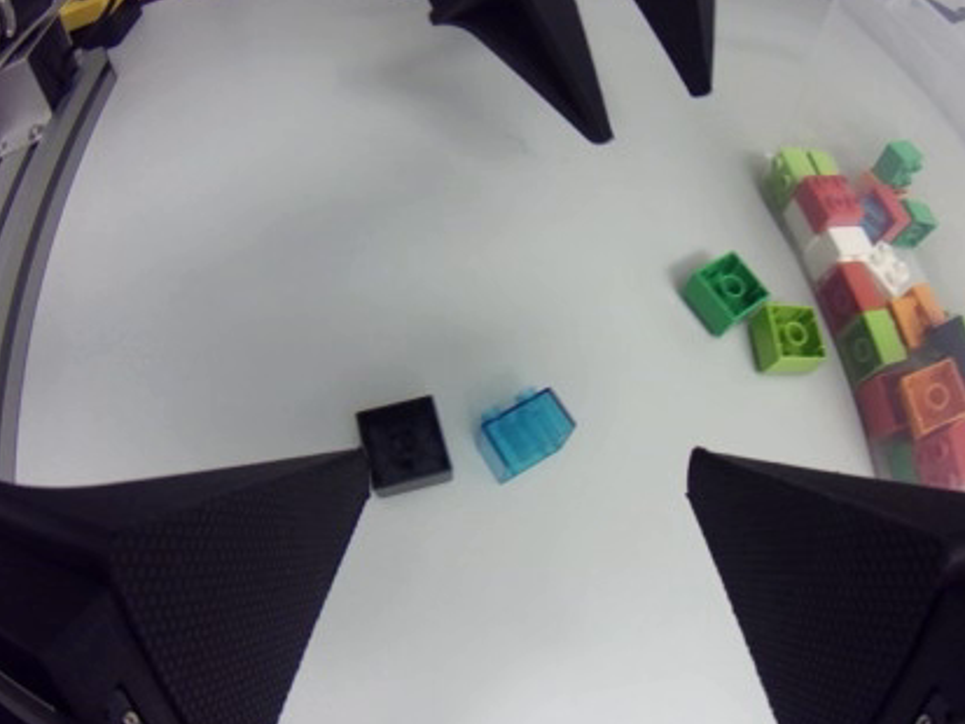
The object referred to as the blue brick is roughly 3.6 cm long.
